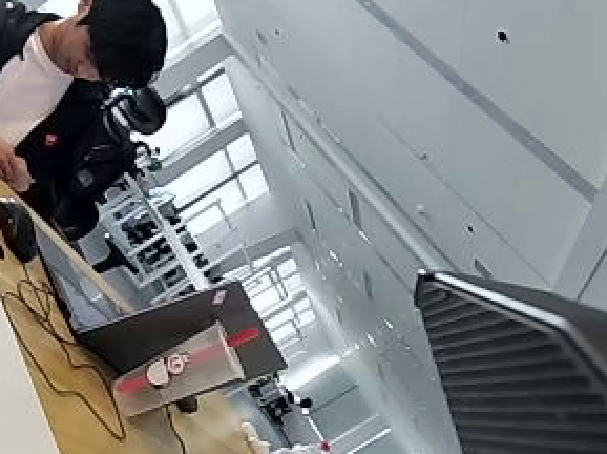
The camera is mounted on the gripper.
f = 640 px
(1) What's the spatial distance between point (9, 333) and point (55, 299), in cm?
Solution: 22.8 centimetres.
(2) What's the spatial distance between point (72, 83) and point (467, 446), in cm?
Solution: 126.0 centimetres.
(3) What's the spatial distance between point (232, 377) and point (99, 349), in cm?
Solution: 18.1 centimetres.
(4) Estimate how far from the lens point (55, 299) is. In cm, please.
Solution: 78.7 centimetres.
(5) Which is at less depth: point (467, 446) or point (9, 333)?
Solution: Point (467, 446).
(6) Point (91, 450) is how far from the camera, in cm?
Solution: 59.9 centimetres.
